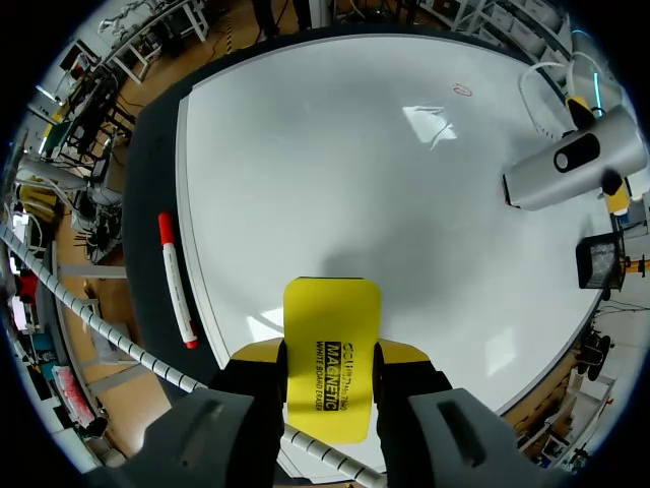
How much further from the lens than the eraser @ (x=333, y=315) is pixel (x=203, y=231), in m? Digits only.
0.088

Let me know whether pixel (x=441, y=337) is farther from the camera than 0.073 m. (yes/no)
Yes

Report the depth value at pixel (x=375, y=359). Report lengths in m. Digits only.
0.093

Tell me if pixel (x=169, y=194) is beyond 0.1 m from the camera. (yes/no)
Yes

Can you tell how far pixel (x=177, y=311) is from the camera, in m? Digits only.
0.170

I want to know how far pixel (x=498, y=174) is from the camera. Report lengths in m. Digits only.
0.178

